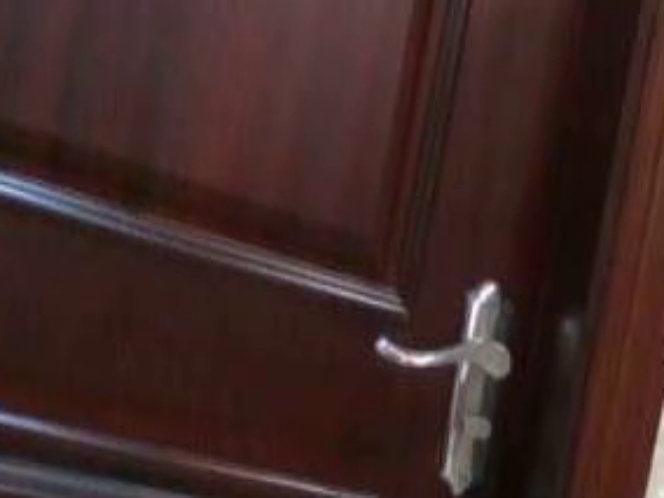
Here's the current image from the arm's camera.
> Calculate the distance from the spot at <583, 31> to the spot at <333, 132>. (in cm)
around 24 centimeters
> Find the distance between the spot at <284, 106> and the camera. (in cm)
around 66 centimeters
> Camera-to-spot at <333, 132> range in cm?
around 67 centimeters
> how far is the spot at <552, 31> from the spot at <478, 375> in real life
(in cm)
around 24 centimeters
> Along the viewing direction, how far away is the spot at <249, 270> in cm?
around 66 centimeters
